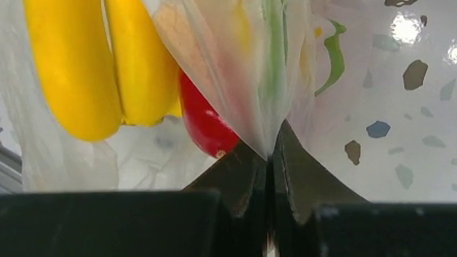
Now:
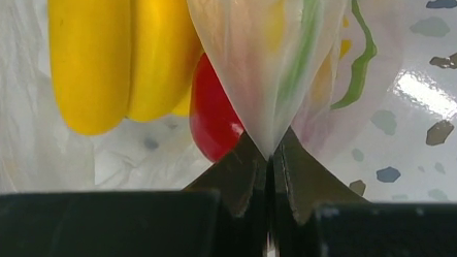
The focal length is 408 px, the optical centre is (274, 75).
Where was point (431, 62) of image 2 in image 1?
[386, 3]
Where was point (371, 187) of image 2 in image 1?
[366, 145]
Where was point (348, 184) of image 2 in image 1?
[343, 146]
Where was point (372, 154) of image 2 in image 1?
[357, 111]
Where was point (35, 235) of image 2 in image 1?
on the gripper
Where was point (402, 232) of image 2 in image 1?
on the gripper
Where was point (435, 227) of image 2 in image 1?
on the gripper
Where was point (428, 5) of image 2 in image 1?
out of view
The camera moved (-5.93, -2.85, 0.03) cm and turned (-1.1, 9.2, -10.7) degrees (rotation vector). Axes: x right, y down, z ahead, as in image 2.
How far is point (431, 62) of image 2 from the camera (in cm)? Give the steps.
Match in image 1: (386, 3)
Lens distortion: small
Without the rotation = (386, 3) rotated by (1.1, -9.2, 10.7) degrees = (330, 13)
Shift in x = 330 - 431 = -101 px
Pixels from centre = 330 - 274 = 56 px
Depth = (focal length * move right - pixels from centre * move ahead) / shift = (408 * (-5.93) - 56 * 0.03) / (-101) = (-2419.44 - 1.68) / (-101) = -2421.12 / (-101) = 24.0 cm
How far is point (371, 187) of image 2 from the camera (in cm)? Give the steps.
Match in image 1: (366, 145)
Lens distortion: small
Without the rotation = (366, 145) rotated by (1.1, -9.2, 10.7) degrees = (286, 145)
Shift in x = 286 - 371 = -85 px
Pixels from centre = 286 - 274 = 12 px
Depth = (focal length * move right - pixels from centre * move ahead) / shift = (408 * (-5.93) - 12 * 0.03) / (-85) = (-2419.44 - 0.36) / (-85) = -2419.8 / (-85) = 28.5 cm
